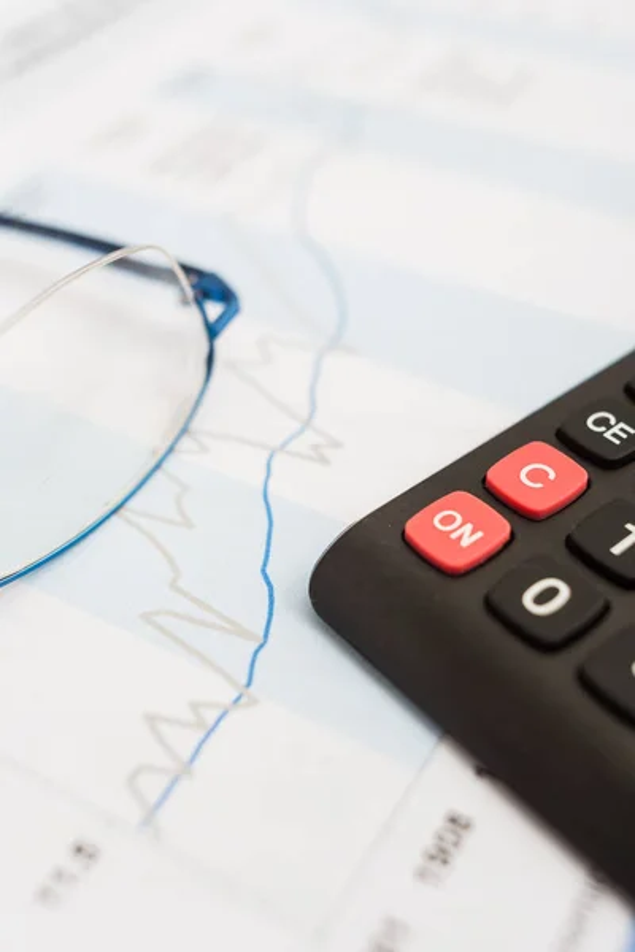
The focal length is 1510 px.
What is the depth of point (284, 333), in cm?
22.3
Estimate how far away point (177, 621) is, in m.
0.178
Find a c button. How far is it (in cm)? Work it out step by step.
Location: (537, 479)
Opposite edges: (486, 479), (588, 481)
Span in pixels = √((588 - 486)² + (481 - 479)²) = 102 px
Physical span ≈ 1.2 cm
Distance from the camera = focal length · physical span / span in pixels = 1510 · 1.2 / 102 = 17.8 cm
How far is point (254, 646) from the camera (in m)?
0.175
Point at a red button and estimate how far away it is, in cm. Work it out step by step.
Location: (457, 532)
Opposite edges: (405, 535), (510, 530)
Span in pixels = √((510 - 405)² + (535 - 530)²) = 105 px
Physical span ≈ 1.2 cm
Distance from the camera = focal length · physical span / span in pixels = 1510 · 1.2 / 105 = 17.3 cm
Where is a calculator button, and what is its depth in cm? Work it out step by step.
Location: (546, 602)
Opposite edges: (488, 594), (605, 611)
Span in pixels = √((605 - 488)² + (611 - 594)²) = 118 px
Physical span ≈ 1.3 cm
Distance from the camera = focal length · physical span / span in pixels = 1510 · 1.3 / 118 = 16.6 cm
